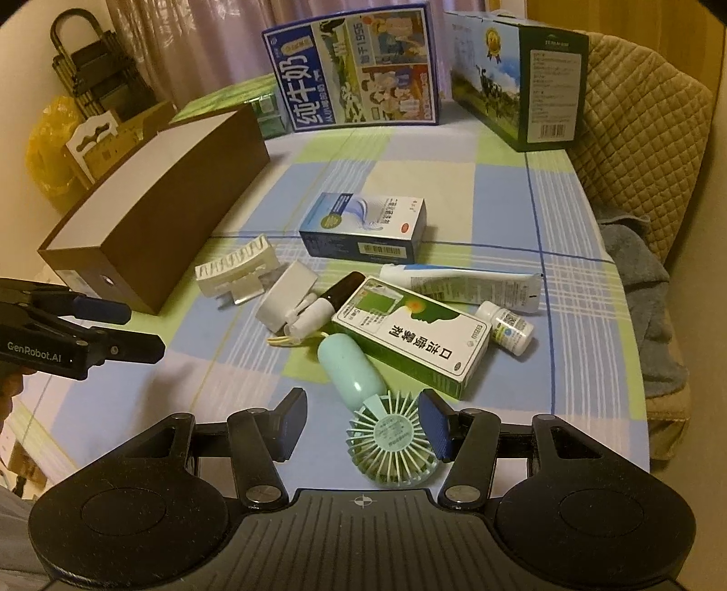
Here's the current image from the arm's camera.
Q1. What would you say the width of the small white bottle located at (511, 328) is (inches)? Reply in plain English.
A1. Approximately 1.1 inches.

Q2. Could you estimate how far the green-white carton located at (411, 337) is from the camera (inches)? Reply in plain English.
A2. Close to 9.9 inches.

Q3. Depth of the small white bottle located at (511, 328) from the viewer (inches)? Reply in plain English.
A3. The camera is 9.7 inches from the small white bottle located at (511, 328).

